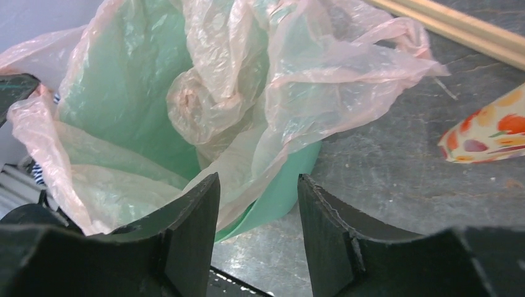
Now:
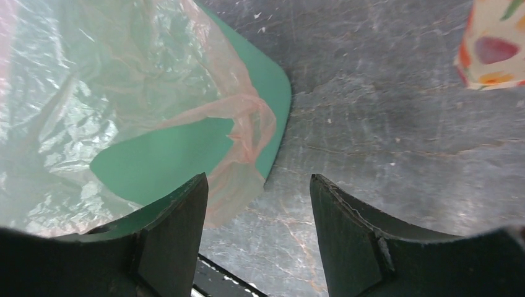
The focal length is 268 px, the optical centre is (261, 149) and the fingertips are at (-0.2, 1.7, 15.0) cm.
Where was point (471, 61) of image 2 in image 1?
[457, 147]
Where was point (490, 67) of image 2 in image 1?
[467, 153]
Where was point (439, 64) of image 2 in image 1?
[422, 140]
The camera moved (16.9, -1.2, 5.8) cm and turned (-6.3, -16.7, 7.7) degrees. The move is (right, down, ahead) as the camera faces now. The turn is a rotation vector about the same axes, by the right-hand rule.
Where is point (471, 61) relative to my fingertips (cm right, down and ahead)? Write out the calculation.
Match in image 1: (457, 147)
Lens distortion: small
With the camera's turn undone = (457, 147) rotated by (6.3, 16.7, -7.7) degrees = (614, 69)
Shift in x = 614 − 471 = 143 px
Pixels from centre = 614 − 261 = 353 px
Depth = (focal length × move right − pixels from centre × move ahead) / shift = (268 × 16.9 − 353 × 5.8) / 143 = (4529.2 − 2047.4) / 143 = 2481.8 / 143 = 17.4 cm
Right of the camera = (x − centre x) × depth / focal length = (471 − 261) × 17.4 / 268 = 13.6 cm
Down from the camera = (y − centre y) × depth / focal length = (61 − 149) × 17.4 / 268 = -5.7 cm
Offset = (right, down, depth) − fingertips = (13.6, -5.7, 17.4) − (-0.2, 1.7, 15.0) = (13.8, -7.4, 2.4) cm
Would the fingertips close on that exact spot? no
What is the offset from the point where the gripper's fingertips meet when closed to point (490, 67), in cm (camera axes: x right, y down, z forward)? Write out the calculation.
Match in image 1: (467, 153)
Lens distortion: small
With the camera's turn undone = (467, 153) rotated by (6.3, 16.7, -7.7) degrees = (633, 75)
Shift in x = 633 − 490 = 143 px
Pixels from centre = 633 − 261 = 372 px
Depth = (focal length × move right − pixels from centre × move ahead) / shift = (268 × 16.9 − 372 × 5.8) / 143 = (4529.2 − 2157.6) / 143 = 2371.6 / 143 = 16.6 cm
Right of the camera ≈ 14.4 cm
Down from the camera ≈ -5.1 cm
Offset = (right, down, depth) − fingertips = (14.4, -5.1, 16.6) − (-0.2, 1.7, 15.0) = (14.6, -6.8, 1.6) cm
Would the fingertips close on that exact spot? no
